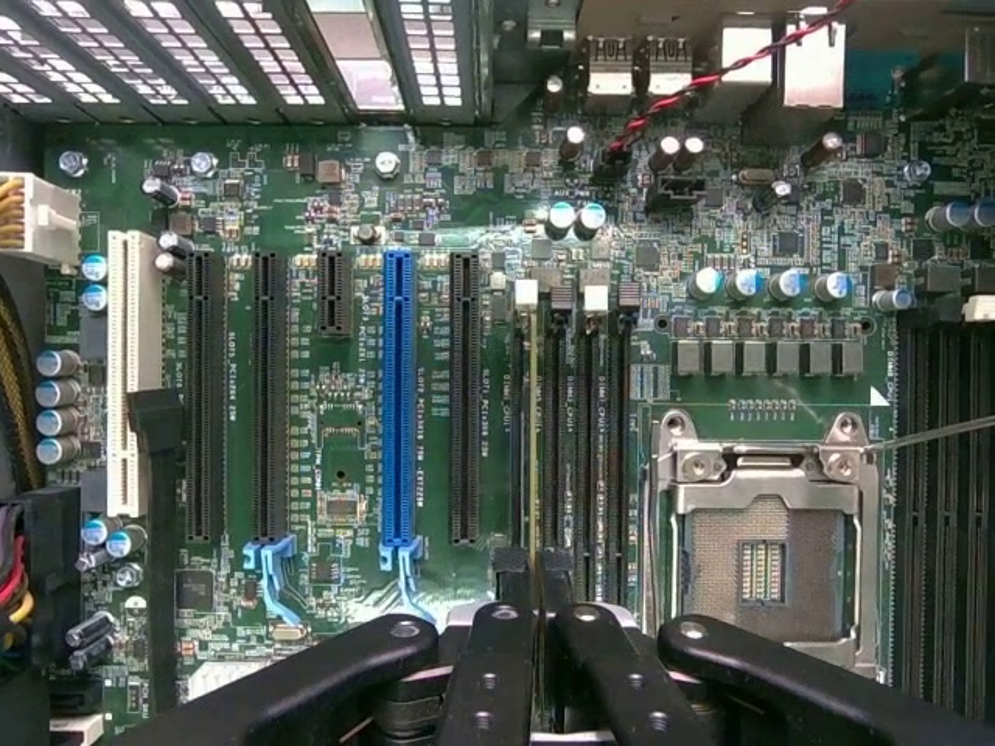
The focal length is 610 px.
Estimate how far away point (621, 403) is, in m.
0.19
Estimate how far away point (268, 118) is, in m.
0.19
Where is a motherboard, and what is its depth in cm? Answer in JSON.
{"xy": [443, 348], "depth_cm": 19.5}
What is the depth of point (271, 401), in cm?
19.2
